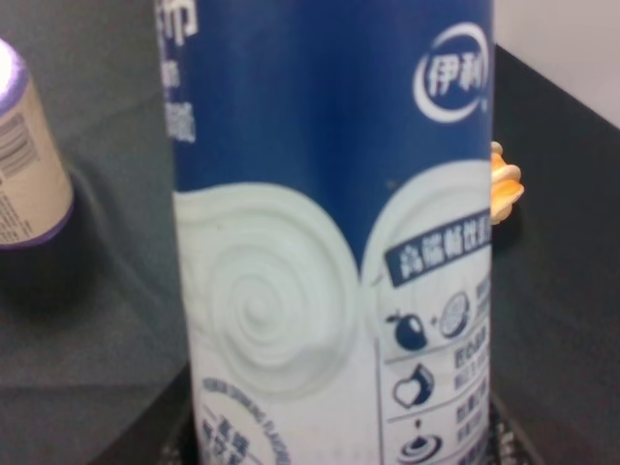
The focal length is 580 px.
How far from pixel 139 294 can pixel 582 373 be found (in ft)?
0.86

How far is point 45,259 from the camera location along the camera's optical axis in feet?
1.13

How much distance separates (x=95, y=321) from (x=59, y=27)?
0.820 feet

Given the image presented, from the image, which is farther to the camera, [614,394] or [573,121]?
[573,121]

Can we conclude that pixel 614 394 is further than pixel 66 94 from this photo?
No

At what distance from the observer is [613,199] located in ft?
1.39

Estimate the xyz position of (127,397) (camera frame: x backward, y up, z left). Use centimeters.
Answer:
(-30.7, -8.4, 9.4)

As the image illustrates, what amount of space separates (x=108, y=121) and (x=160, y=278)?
5.12 inches

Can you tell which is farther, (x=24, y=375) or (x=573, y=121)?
(x=573, y=121)

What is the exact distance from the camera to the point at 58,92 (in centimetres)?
41.4

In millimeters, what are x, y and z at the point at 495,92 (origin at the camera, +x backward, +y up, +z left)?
(-466, 114, -149)

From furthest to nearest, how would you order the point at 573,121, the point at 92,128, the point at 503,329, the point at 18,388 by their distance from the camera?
the point at 573,121 > the point at 92,128 > the point at 503,329 > the point at 18,388

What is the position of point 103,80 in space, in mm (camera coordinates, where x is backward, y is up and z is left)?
(-426, 113, 148)

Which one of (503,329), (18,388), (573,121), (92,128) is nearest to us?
(18,388)

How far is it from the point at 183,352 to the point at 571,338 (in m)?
0.23

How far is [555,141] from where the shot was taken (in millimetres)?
446

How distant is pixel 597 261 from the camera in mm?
391

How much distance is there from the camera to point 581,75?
0.46 metres

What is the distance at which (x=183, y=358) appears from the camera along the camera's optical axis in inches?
12.72

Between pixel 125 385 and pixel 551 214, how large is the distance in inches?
11.68

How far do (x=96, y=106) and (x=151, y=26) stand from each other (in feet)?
0.31

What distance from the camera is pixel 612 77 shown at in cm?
44.2

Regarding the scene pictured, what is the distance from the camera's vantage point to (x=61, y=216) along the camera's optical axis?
35.1 centimetres
